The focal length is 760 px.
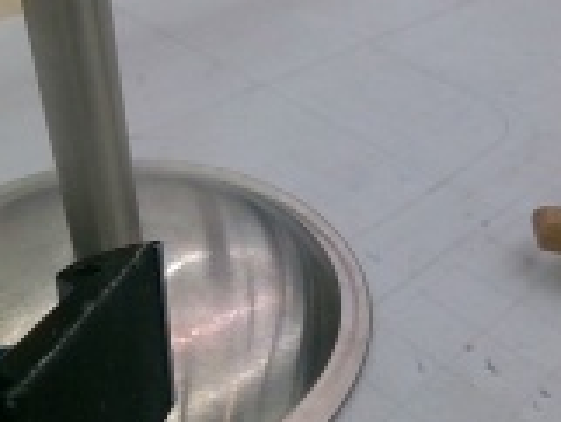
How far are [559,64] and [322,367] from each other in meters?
0.240

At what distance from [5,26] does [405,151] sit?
0.674ft

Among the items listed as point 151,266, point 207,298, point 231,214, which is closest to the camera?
point 151,266

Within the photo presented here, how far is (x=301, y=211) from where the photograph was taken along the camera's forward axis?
0.263 meters

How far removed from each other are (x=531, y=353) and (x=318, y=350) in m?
0.062

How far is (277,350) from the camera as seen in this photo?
21.1 cm

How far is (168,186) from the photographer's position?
27.3 centimetres

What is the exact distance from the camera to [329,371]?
203 millimetres

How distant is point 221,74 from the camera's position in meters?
0.347

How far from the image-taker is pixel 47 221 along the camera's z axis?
0.257 metres

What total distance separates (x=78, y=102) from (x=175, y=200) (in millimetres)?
90

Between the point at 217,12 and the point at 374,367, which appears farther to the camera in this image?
the point at 217,12

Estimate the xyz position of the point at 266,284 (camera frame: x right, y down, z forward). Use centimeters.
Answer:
(-0.4, 2.3, 23.4)

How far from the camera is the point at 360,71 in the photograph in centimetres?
35.7

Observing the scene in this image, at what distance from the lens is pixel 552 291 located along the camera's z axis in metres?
0.234

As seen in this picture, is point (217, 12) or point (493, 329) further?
point (217, 12)

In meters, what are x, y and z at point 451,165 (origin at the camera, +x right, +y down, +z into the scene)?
(0.068, -0.018, 0.293)

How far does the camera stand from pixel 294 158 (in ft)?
0.964

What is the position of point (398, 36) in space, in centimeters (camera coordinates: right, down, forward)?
(6.2, -9.0, 39.0)

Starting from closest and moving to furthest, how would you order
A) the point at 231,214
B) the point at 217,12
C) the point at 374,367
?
1. the point at 374,367
2. the point at 231,214
3. the point at 217,12

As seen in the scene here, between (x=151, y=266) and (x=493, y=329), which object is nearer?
(x=151, y=266)

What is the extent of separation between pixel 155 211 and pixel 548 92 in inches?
7.77

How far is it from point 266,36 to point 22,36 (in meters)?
0.113
